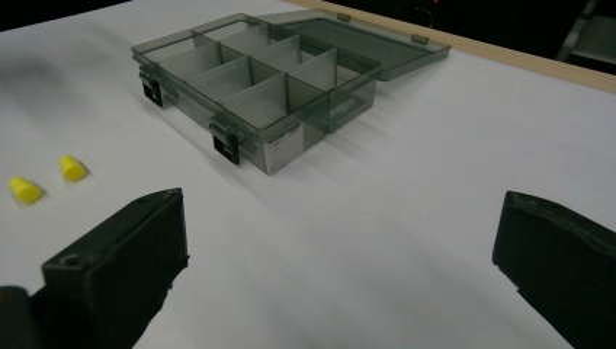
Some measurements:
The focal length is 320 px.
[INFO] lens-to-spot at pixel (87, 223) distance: 8.1 in
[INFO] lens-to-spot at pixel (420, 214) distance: 7.9 in
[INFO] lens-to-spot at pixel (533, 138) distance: 9.9 in
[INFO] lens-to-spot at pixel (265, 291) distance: 6.7 in
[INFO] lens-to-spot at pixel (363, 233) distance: 7.6 in
